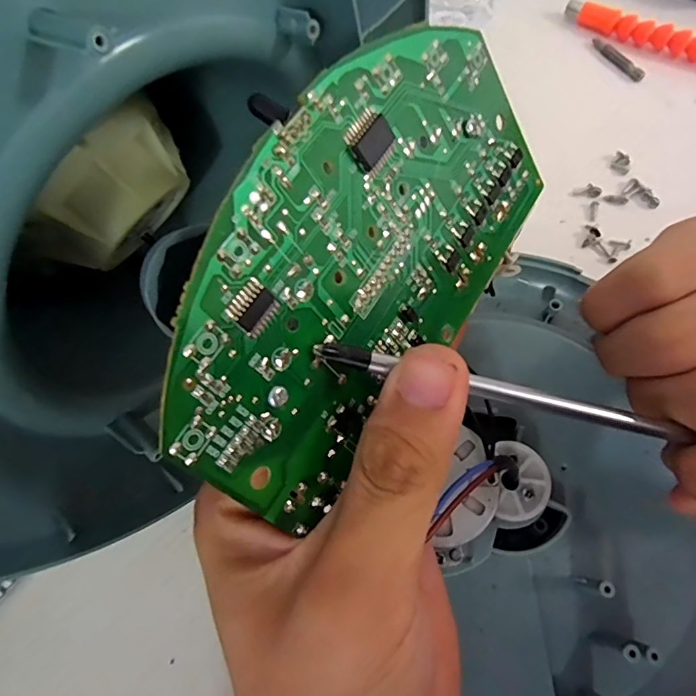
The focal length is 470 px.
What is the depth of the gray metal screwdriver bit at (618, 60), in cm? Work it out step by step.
Edge pixels: (593, 38), (642, 79)
Actual span ≈ 4.7 cm
Apparent span = √((642 − 593)² + (79 − 38)²) = 64 px
Distance = focal length × actual span / apparent span = 470 × 4.7 / 64 = 34.5 cm
